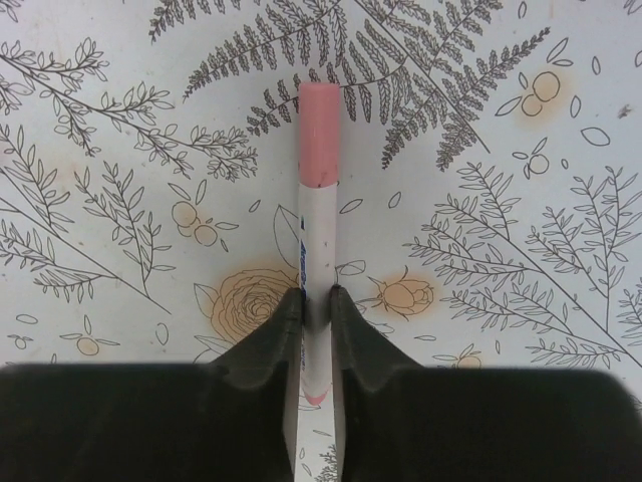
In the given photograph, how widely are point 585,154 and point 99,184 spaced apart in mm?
163

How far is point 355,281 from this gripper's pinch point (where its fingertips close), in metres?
0.01

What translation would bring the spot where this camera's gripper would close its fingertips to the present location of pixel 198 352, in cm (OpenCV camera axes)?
(-5.0, 2.6, 1.5)

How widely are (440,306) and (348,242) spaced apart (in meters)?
0.05

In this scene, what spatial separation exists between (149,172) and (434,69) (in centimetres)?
9.8

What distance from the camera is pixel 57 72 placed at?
12.0cm

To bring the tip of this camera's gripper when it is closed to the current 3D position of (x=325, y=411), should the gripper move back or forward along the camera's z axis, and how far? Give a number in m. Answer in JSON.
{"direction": "forward", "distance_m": 0.027}

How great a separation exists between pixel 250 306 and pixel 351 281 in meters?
0.04

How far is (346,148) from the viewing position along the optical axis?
12.9 centimetres

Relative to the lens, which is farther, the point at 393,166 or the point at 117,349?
the point at 117,349

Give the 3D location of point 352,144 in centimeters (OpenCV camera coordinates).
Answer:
(1.0, -3.3, 12.8)

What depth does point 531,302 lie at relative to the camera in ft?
0.50

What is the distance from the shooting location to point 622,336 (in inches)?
6.22

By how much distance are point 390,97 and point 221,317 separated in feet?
0.34

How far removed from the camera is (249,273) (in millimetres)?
148

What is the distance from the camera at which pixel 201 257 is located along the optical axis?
146 mm

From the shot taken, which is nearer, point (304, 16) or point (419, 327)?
point (304, 16)

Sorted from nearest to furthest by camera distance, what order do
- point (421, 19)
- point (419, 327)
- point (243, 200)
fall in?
1. point (421, 19)
2. point (243, 200)
3. point (419, 327)

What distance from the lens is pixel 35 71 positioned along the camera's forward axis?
0.12 m

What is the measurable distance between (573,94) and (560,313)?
0.270ft

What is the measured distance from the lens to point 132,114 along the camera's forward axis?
12.5cm

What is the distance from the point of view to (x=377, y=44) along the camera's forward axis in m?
0.12

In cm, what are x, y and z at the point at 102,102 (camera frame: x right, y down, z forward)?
(-6.9, -4.5, 12.4)

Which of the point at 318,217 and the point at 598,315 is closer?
the point at 318,217

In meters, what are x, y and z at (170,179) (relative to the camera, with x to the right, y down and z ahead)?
(-0.051, -0.022, 0.134)

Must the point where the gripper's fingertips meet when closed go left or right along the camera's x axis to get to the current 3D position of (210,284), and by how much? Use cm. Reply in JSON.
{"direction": "left", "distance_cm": 4.1}

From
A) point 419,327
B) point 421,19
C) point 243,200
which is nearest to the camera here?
point 421,19
